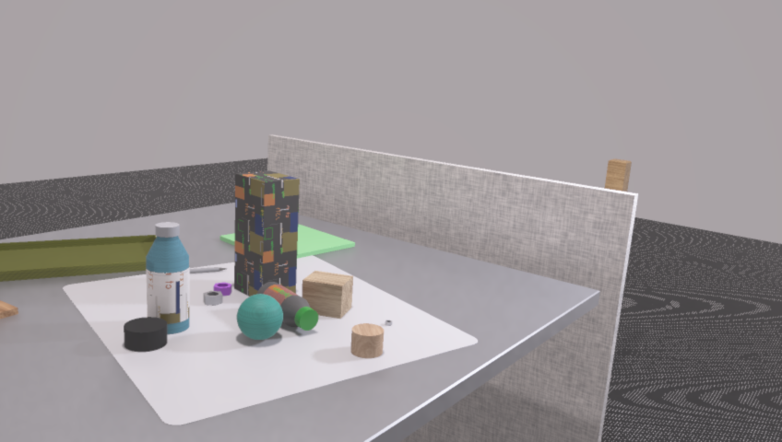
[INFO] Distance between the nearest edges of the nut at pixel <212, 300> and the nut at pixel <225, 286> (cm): 1.4
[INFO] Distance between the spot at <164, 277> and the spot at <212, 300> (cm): 13.9
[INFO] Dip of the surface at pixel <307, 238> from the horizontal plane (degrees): 0
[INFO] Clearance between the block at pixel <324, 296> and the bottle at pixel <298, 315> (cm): 1.3
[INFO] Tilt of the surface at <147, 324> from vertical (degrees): 90
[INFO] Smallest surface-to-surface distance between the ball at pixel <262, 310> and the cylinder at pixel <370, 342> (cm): 9.5
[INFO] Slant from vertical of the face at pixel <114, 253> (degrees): 90
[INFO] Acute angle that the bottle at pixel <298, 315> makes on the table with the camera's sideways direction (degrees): 51
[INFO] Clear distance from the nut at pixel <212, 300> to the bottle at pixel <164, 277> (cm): 6.5
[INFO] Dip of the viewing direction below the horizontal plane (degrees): 13
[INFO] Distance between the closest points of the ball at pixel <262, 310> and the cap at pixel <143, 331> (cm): 8.7
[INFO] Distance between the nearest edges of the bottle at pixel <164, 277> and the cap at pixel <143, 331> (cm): 0.6
